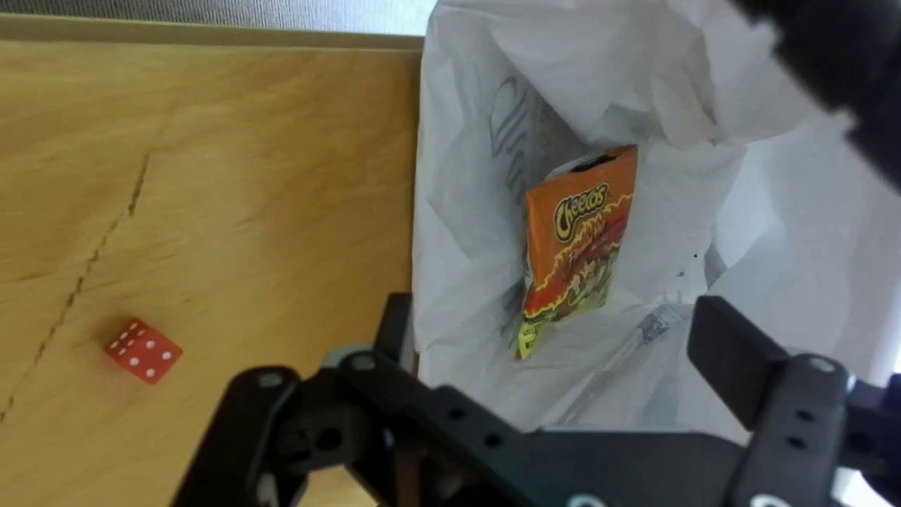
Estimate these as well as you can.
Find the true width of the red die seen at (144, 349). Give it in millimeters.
The true width of the red die seen at (144, 349) is 20 mm.
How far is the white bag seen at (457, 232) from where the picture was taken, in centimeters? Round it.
The depth of the white bag seen at (457, 232) is 29 cm.
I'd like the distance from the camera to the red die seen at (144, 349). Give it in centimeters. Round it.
The red die seen at (144, 349) lies at roughly 17 cm from the camera.
